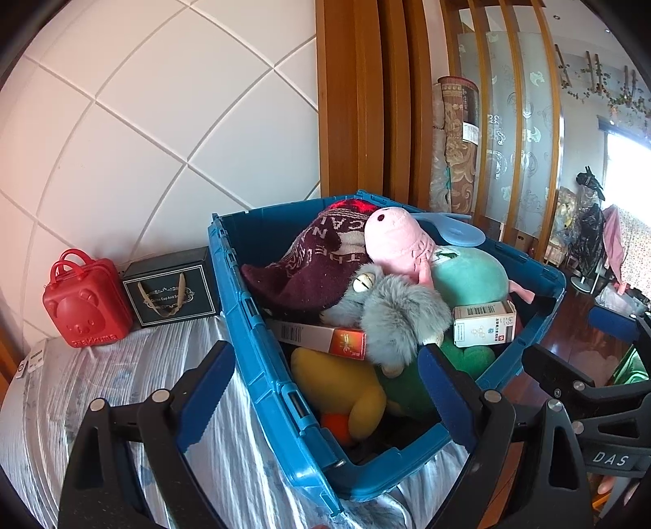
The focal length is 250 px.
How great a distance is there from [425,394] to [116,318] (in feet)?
2.378

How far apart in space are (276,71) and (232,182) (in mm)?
407

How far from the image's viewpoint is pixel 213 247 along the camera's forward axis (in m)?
0.377

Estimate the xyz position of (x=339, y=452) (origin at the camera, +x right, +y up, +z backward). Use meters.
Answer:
(0.007, -0.093, -0.107)

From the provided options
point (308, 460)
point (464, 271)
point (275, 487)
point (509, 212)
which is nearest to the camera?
point (308, 460)

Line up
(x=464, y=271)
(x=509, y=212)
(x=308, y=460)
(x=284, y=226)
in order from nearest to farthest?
(x=308, y=460) < (x=464, y=271) < (x=284, y=226) < (x=509, y=212)

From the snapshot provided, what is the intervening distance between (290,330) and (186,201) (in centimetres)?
62.3

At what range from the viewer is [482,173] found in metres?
1.046

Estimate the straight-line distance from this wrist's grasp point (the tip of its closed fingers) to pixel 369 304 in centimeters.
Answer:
8.7

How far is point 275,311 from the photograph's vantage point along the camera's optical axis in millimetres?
240

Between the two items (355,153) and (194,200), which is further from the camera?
(355,153)

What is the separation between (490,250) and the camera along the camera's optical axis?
343 millimetres

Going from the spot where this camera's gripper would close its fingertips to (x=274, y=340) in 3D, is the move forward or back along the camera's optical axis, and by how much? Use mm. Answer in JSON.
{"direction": "forward", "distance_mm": 50}

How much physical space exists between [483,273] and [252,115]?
0.755 m

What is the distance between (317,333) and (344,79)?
78.3cm

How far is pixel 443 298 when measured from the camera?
0.229 m

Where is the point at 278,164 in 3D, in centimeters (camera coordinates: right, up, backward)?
(-15.3, 36.6, -75.4)

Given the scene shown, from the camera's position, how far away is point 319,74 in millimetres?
604

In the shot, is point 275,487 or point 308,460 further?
point 275,487

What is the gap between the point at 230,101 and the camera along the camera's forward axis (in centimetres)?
58.0

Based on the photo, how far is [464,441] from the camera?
0.061 metres

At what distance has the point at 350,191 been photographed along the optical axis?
2.678 feet

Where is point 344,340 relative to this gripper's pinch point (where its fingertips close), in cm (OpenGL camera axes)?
(1.6, -1.8, -7.0)

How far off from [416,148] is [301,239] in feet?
2.663

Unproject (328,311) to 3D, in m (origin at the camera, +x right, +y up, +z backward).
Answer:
(0.003, -0.033, -0.230)

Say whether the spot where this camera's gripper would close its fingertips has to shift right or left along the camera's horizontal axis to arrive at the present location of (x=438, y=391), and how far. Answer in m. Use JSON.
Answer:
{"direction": "right", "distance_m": 0.046}

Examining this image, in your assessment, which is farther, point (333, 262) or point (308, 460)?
point (333, 262)
